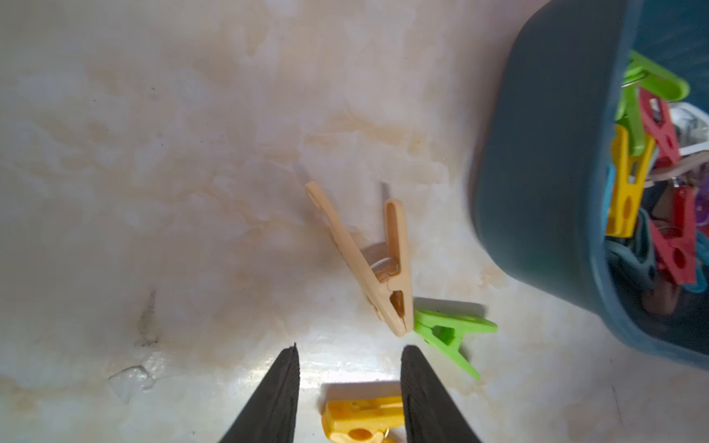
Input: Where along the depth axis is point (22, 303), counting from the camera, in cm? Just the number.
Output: 8.8
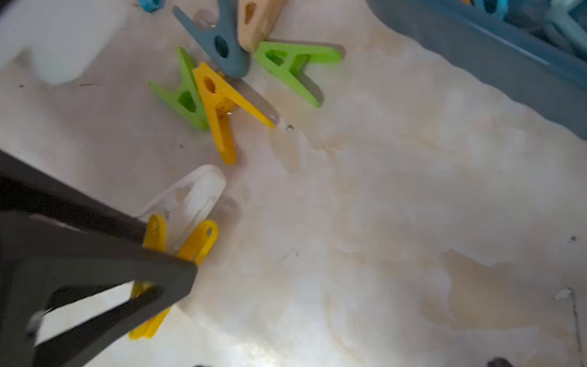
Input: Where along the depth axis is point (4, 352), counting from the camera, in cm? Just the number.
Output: 12.0
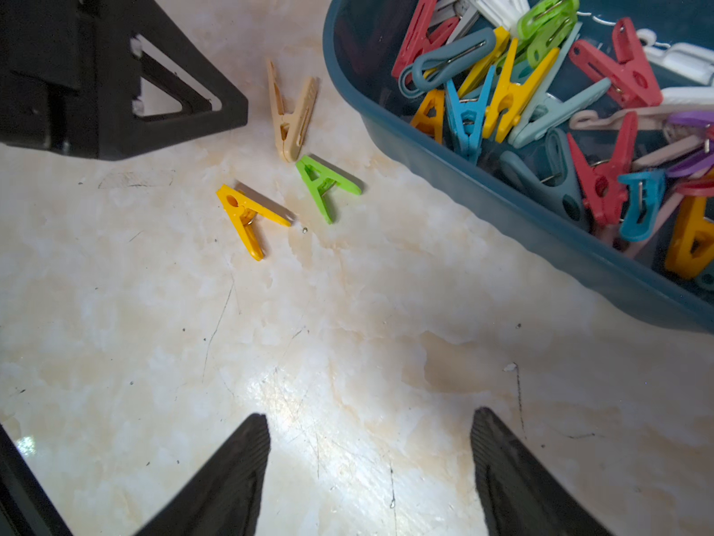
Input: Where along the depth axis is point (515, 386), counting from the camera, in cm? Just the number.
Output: 15.8
